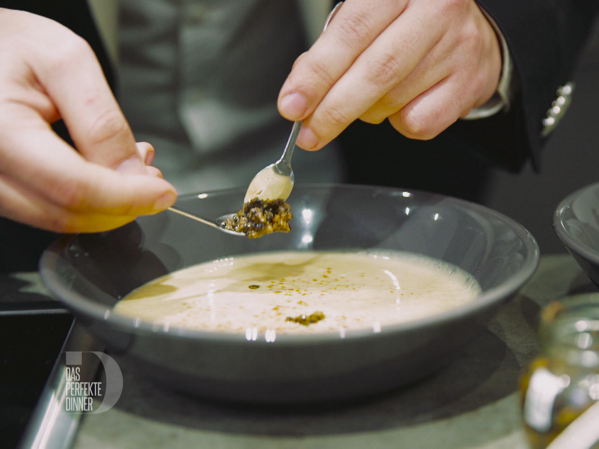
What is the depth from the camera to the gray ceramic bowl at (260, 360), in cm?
52.7
